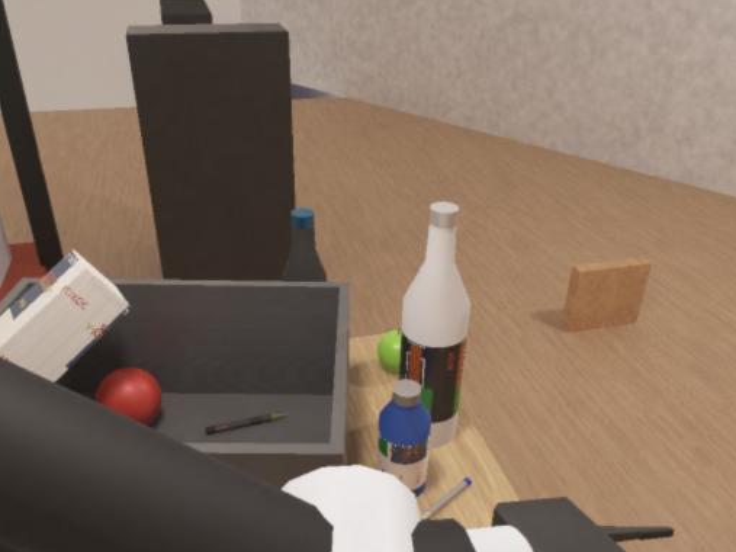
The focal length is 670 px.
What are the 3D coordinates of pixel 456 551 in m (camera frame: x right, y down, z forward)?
(0.051, 0.158, 0.377)

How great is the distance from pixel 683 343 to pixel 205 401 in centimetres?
191.4

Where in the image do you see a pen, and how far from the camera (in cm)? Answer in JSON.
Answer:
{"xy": [243, 423], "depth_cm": 82.5}

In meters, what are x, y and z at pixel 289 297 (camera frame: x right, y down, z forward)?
(-0.097, 0.026, 0.818)

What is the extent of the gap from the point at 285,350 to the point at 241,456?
11.90 inches

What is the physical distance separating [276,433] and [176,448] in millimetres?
483

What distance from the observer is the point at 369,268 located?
8.932 ft

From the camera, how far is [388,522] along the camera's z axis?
37.7 cm

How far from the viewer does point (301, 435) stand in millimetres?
821

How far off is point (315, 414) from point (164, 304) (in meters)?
0.236

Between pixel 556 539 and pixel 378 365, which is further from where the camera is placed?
pixel 378 365

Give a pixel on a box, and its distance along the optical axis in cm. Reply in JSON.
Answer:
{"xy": [57, 318], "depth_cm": 67.7}

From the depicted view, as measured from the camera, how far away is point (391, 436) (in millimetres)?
695

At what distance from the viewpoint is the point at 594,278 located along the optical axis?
88.06 inches

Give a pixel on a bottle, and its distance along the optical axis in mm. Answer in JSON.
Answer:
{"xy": [405, 436], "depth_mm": 689}

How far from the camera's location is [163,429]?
2.707 feet

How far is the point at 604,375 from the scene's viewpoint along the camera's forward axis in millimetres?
2108

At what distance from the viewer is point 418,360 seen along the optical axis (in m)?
0.752
